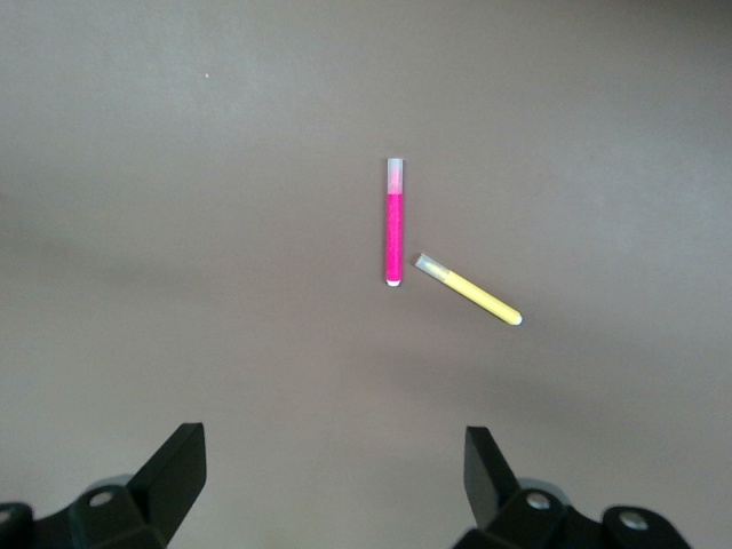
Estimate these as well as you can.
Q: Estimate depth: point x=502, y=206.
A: 463 mm.
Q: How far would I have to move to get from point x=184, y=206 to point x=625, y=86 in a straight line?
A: 463 mm.
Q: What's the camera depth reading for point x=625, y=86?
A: 436 mm.
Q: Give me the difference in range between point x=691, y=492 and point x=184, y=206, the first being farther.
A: 76 mm.
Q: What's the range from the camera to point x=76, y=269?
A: 479 mm.
